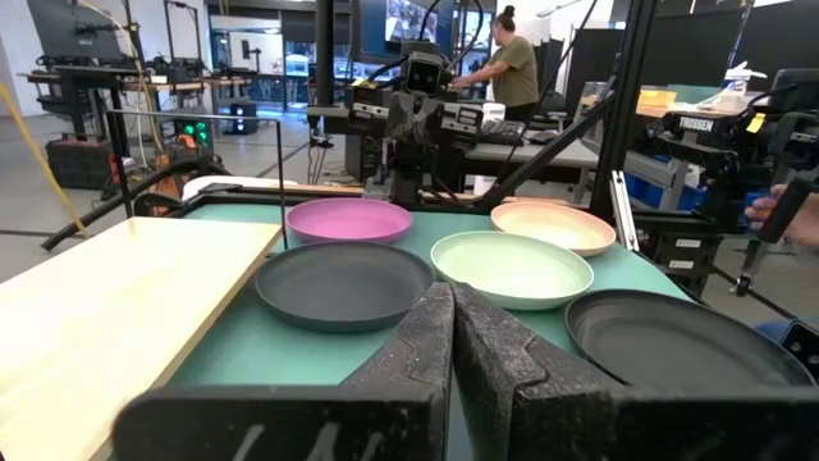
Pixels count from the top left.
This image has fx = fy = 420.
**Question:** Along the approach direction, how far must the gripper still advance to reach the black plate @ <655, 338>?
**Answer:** roughly 0.255 m

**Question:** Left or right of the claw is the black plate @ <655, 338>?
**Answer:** right

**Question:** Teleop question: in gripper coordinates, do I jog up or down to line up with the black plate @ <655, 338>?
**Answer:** down

